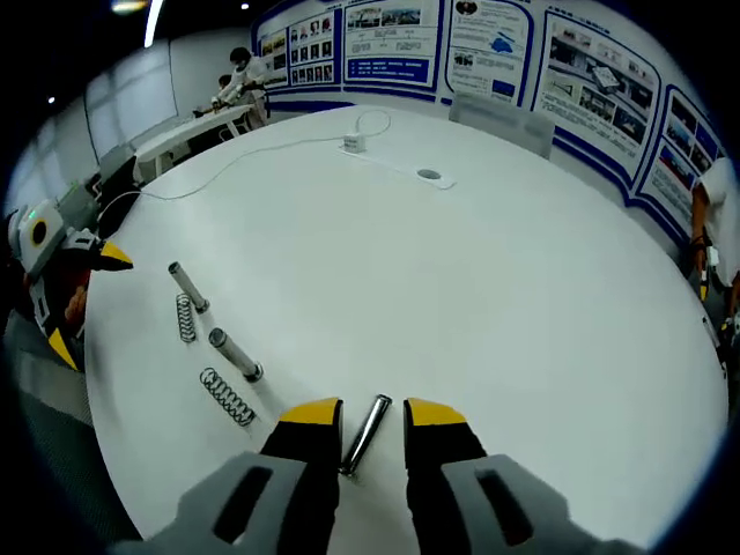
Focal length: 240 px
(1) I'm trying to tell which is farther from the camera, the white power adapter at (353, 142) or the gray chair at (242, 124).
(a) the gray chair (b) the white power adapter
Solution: (a) the gray chair
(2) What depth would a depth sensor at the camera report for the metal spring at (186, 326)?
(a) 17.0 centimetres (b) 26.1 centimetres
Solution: (a) 17.0 centimetres
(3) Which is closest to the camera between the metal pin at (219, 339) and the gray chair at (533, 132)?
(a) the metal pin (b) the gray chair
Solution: (a) the metal pin
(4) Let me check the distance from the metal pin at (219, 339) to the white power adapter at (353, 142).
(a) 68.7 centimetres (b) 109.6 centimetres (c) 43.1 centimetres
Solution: (c) 43.1 centimetres
